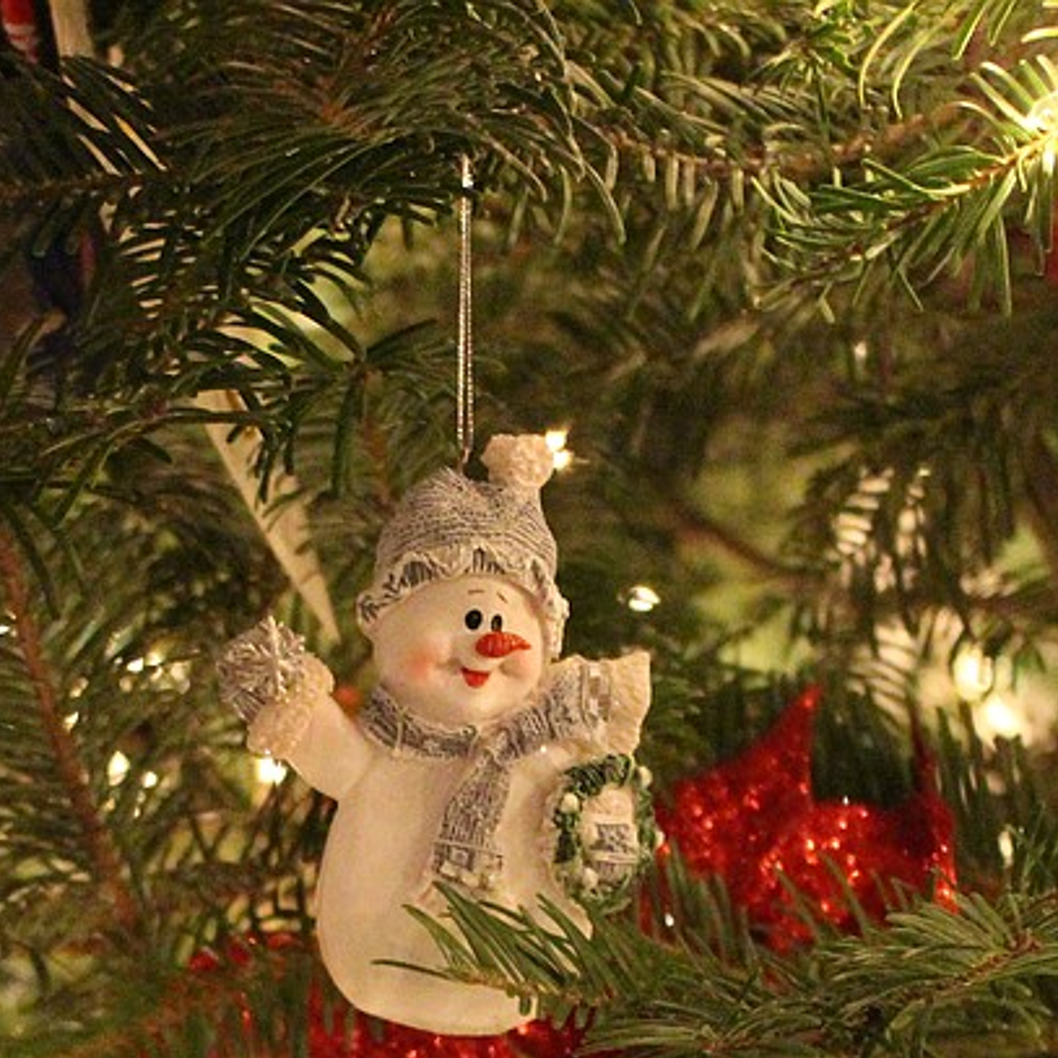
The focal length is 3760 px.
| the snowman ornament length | 3.2 inches |
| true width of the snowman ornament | 2.1 inches |
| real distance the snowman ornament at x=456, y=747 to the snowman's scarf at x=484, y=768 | 0.3 inches |
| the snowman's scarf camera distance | 20.2 inches |
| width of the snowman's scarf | 1.2 inches |
